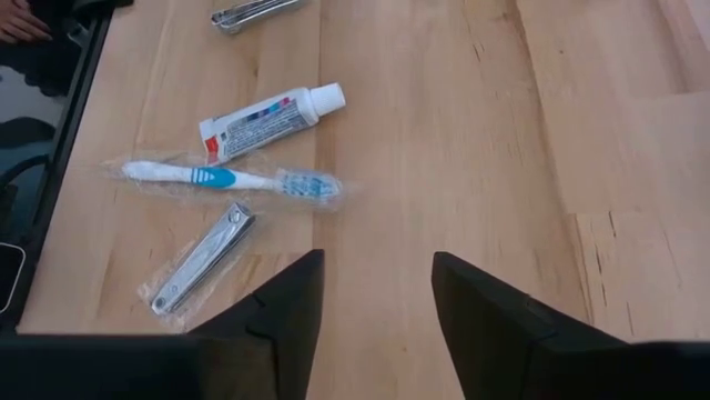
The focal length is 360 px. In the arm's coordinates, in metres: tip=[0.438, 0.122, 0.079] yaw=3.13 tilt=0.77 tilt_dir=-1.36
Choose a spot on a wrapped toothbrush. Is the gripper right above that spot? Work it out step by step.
Wrapped toothbrush: at (227, 177)
Where the gripper would land: (407, 299)
Error right in the picture ≈ -0.106 m
Error up in the picture ≈ 0.075 m
Picture right, in the arm's axes = (cos(yaw), sin(yaw)) = (cos(3.13), sin(3.13)) = (-1.000, 0.012)
Picture up, in the arm's axes = (-sin(yaw), cos(yaw)) = (-0.012, -1.000)
Move = error right × picture right + error up × picture up = -0.106 × (-1.000, 0.012) + 0.075 × (-0.012, -1.000) = (0.105, -0.076) m
Goal = tip + move = (0.438, 0.122) + (0.105, -0.076) = (0.543, 0.046) m
Length of the move = √(0.105² + (-0.076)²) = 0.130 m
Lined up (within 0.02 m)? 0.130 ≥ 0.02, so no
